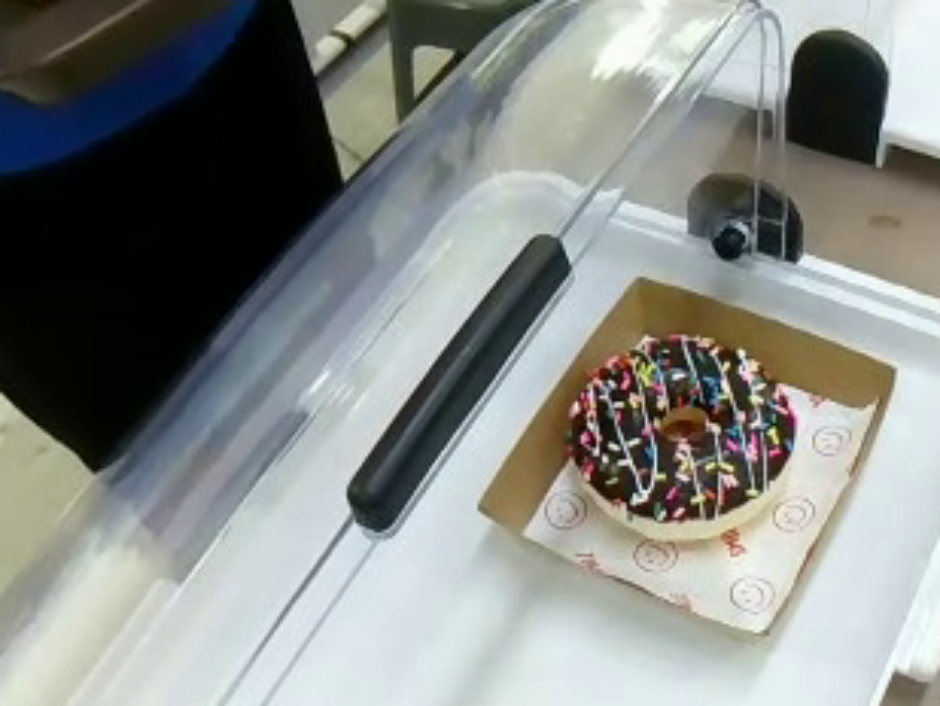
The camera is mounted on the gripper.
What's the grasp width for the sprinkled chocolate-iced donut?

About 3.5 inches

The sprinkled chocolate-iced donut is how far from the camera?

About 17.6 inches

